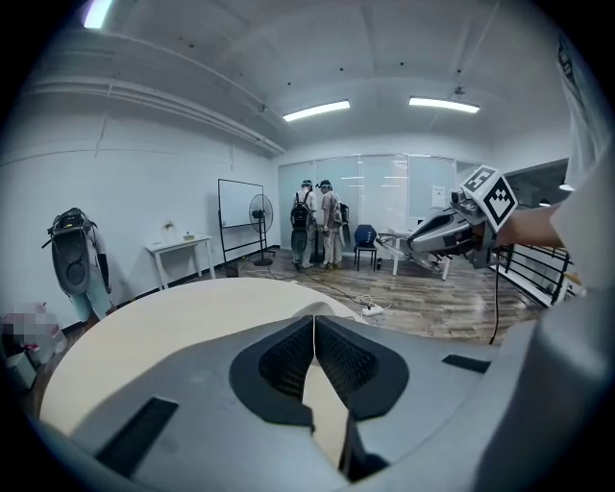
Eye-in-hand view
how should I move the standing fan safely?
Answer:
Switch it off and unplug it, then hold it by the pole and keep fingers away from the blades.
What's the z-distance of the whiteboard @ (240, 203) from the camera? Roughly is fine. Spell it out.
Answer:
two hundred sixty-eight centimetres
Figure out whether the spot at pixel (306, 156) or the blue chair @ (365, 236) is nearer the camera.
Answer:
the blue chair @ (365, 236)
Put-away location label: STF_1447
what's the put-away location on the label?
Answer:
The put-away location is STF_1447.
Tell me if the spot at pixel (298, 153) is farther away than the small white side table @ (179, 244).
Answer:
yes
Give me the range from the camera to the fan @ (262, 214). Roughly is fine. Spell it out.
Answer:
two hundred eighty-one centimetres
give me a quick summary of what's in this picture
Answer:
A wide-angle view over a gripper and a round pale tabletop shows a white-walled room with people wearing backpacks, a standing fan, a blue chair and white tables.
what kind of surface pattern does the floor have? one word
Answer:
Woodgrain
